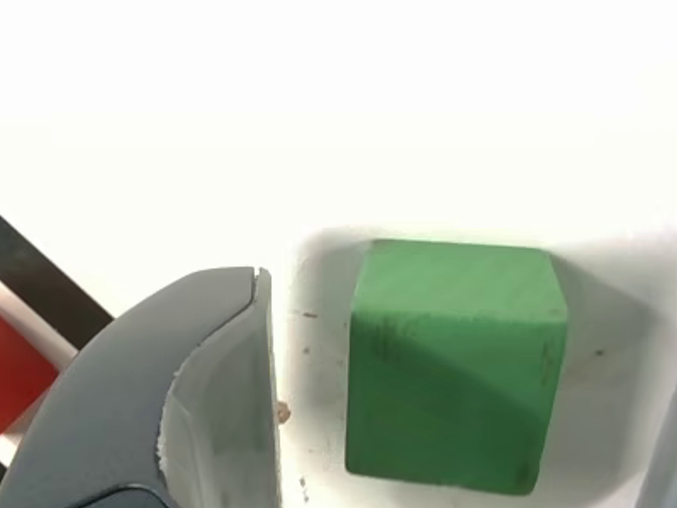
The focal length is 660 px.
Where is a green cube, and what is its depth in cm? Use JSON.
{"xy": [458, 327], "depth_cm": 12.2}
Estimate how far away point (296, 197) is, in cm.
16.0
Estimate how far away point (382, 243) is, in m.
0.156
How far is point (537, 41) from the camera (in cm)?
13.3
